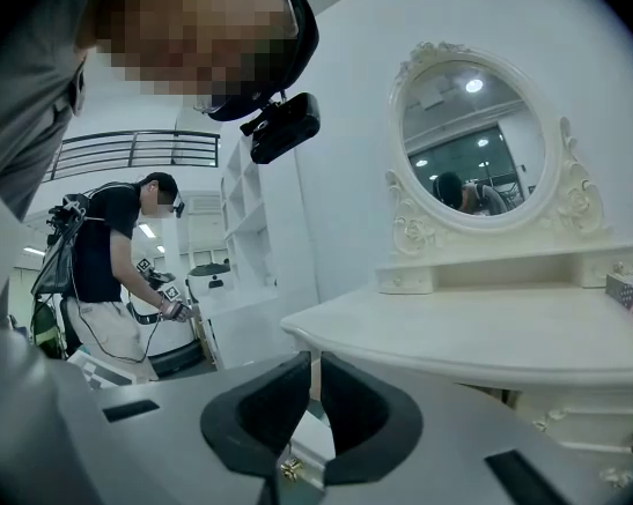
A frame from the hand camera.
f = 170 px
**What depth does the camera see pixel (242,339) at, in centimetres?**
Approximately 67.9 centimetres

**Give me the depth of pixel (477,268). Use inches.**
Approximately 14.0 inches

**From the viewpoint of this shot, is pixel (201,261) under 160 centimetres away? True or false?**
False

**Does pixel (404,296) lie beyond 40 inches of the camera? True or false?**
False

